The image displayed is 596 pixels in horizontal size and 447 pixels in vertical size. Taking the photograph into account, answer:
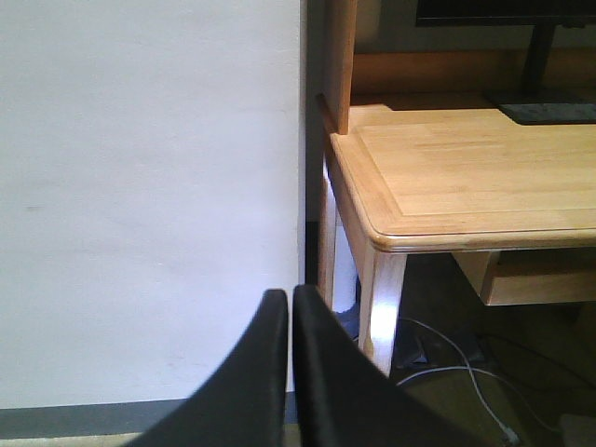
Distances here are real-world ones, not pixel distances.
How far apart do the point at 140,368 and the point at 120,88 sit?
1.954 feet

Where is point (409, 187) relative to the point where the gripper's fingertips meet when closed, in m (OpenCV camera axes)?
(0.153, -0.052, 0.471)

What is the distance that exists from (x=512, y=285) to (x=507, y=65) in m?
0.55

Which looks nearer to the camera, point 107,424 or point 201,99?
point 201,99

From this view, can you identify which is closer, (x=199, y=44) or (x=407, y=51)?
(x=199, y=44)

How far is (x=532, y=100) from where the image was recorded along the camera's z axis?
862mm

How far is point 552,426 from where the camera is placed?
3.584ft

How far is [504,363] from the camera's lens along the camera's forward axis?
1.26 m

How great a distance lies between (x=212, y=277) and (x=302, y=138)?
1.058 feet

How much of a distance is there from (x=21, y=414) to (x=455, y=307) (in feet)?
3.93

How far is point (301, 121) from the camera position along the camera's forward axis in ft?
2.39

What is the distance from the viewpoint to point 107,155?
29.04 inches

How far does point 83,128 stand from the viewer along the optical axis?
2.341 feet

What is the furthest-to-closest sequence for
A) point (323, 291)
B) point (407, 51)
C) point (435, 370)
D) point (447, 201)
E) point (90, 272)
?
1. point (435, 370)
2. point (323, 291)
3. point (407, 51)
4. point (90, 272)
5. point (447, 201)

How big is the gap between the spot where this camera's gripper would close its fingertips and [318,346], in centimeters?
3.3

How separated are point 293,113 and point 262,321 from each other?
25.37 inches

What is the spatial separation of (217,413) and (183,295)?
857mm

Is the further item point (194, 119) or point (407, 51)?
point (407, 51)

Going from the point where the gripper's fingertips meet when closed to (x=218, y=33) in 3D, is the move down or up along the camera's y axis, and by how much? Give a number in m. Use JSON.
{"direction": "up", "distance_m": 0.273}

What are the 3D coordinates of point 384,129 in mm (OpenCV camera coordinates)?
(157, -125, 767)

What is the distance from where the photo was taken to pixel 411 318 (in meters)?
1.41

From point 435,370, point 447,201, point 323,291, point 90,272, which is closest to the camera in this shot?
point 447,201

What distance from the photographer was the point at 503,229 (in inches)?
19.96

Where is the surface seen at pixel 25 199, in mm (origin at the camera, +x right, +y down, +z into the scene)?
(-437, -9, 770)

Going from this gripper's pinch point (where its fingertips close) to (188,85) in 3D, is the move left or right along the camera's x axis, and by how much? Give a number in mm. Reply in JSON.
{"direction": "left", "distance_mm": 150}

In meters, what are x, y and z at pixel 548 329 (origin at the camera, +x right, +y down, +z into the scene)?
(0.763, 0.366, 1.377)

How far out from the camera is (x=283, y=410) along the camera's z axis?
0.229 ft
